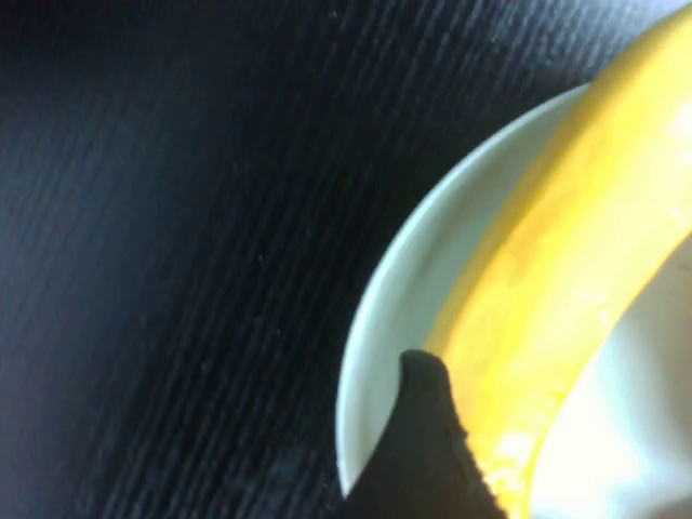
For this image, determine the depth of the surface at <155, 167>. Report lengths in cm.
18.7 centimetres.
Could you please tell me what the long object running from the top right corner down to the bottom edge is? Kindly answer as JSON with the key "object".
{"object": "banana"}
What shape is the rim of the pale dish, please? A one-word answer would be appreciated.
Round
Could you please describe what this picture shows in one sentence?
A yellow banana rests in a pale, round dish on a dark, finely streaked surface, with a dark gripper finger reaching in from the bottom edge.
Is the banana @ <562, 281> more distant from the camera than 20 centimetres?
No.
